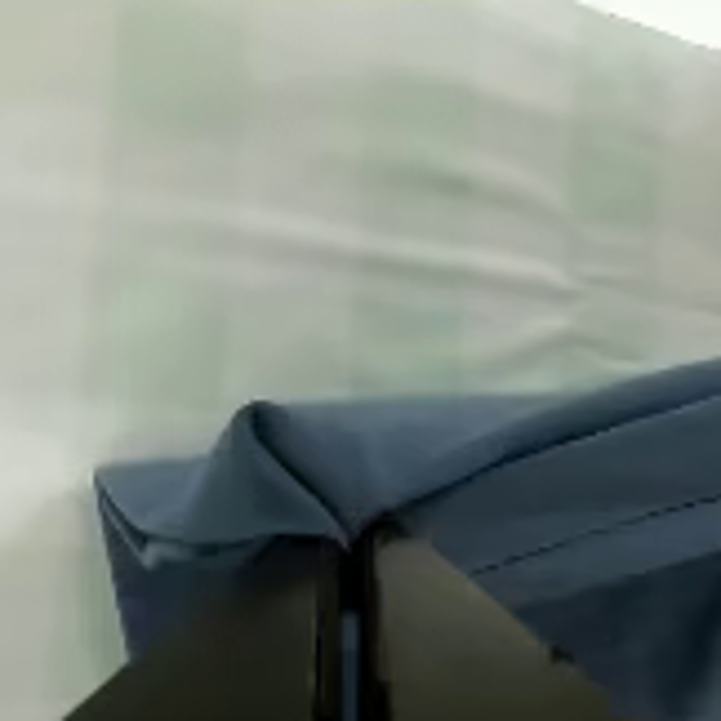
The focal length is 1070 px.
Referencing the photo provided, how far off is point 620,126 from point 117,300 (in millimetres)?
191

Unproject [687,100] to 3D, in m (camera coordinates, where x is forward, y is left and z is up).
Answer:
(0.390, -0.119, 0.095)

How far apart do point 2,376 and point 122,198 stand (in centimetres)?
5.7

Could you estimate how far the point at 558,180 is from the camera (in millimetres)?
358

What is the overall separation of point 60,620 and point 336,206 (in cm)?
14.0

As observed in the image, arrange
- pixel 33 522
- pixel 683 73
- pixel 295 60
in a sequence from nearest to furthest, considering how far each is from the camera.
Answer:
1. pixel 33 522
2. pixel 295 60
3. pixel 683 73

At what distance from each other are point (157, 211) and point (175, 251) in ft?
0.04

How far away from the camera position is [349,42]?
329 millimetres

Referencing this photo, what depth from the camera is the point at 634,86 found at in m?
0.38

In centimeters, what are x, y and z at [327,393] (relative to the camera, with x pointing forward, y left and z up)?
(31.1, 1.0, -1.0)

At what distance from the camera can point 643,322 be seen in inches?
14.45

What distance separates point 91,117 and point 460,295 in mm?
123

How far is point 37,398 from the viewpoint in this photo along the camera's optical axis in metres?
0.27

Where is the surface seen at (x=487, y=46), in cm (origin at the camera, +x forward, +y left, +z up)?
(35.3, -4.2, 10.3)

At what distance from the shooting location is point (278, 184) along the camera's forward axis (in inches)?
12.27

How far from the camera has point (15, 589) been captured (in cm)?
26.3

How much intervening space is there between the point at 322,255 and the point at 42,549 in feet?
0.38

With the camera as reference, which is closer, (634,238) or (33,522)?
(33,522)

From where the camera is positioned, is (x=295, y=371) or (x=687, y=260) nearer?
(x=295, y=371)

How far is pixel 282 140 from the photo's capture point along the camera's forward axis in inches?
12.37

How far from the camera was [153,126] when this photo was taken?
0.29m

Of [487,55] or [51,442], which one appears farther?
[487,55]

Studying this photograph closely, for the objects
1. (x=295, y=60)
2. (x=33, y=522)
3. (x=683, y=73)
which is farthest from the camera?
(x=683, y=73)
